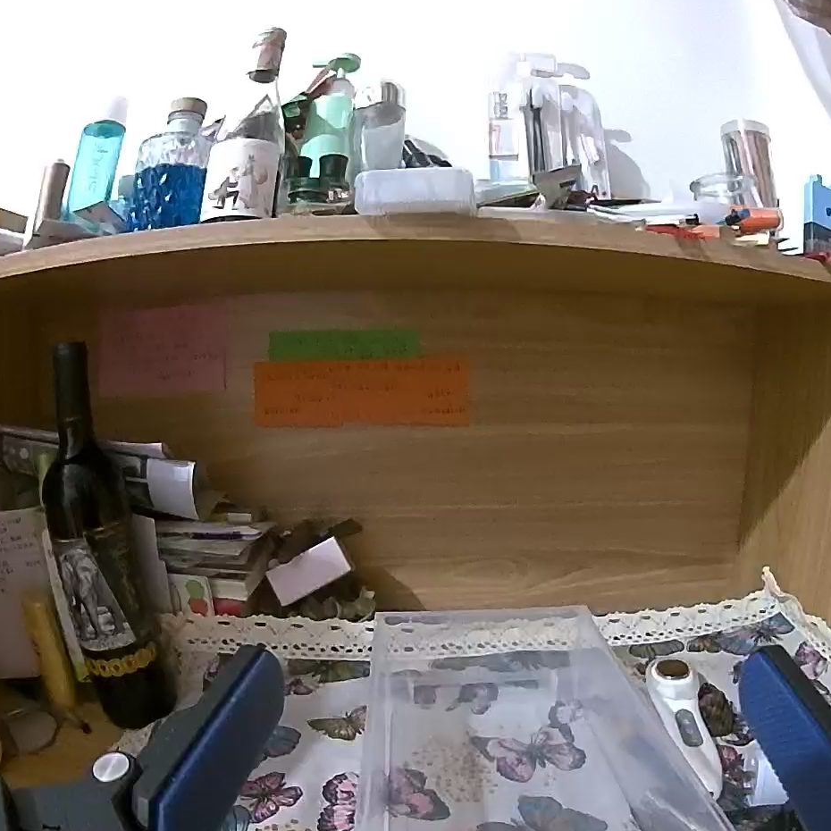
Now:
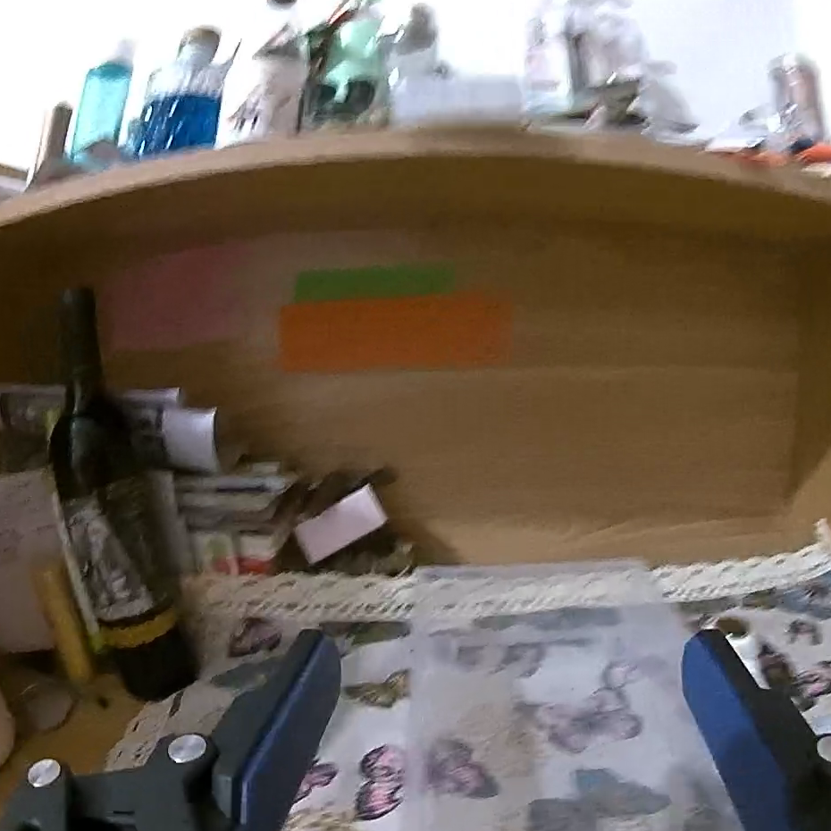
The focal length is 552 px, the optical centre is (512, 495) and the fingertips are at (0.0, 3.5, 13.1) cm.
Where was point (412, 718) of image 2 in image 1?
[371, 749]
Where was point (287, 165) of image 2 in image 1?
[264, 243]
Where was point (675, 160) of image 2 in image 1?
[614, 238]
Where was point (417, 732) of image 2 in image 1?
[375, 761]
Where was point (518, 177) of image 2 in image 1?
[473, 255]
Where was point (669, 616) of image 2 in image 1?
[614, 659]
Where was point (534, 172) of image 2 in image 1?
[486, 251]
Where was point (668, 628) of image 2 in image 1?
[614, 671]
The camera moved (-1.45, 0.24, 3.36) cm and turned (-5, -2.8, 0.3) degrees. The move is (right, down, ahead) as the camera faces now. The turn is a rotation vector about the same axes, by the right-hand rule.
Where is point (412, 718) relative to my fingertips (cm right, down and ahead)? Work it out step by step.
In image 1: (371, 749)
Lens distortion: too large to triangulate
Depth by eye ≈ 24.0 cm
Right of the camera ≈ -4.6 cm
Down from the camera ≈ 10.4 cm
From the fingertips = (right, down, depth) - fingertips = (-4.6, 10.4, 24.0) - (0.0, 3.5, 13.1) = (-4.6, 6.9, 10.9) cm
Between the fingers? no
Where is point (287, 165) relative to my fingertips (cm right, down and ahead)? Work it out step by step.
In image 1: (264, 243)
Lens distortion: too large to triangulate
Depth by eye ≈ 22.4 cm
Right of the camera ≈ -11.3 cm
Down from the camera ≈ -16.6 cm
From the fingertips = (right, down, depth) - fingertips = (-11.3, -16.6, 22.4) - (0.0, 3.5, 13.1) = (-11.3, -20.1, 9.3) cm
Between the fingers? no
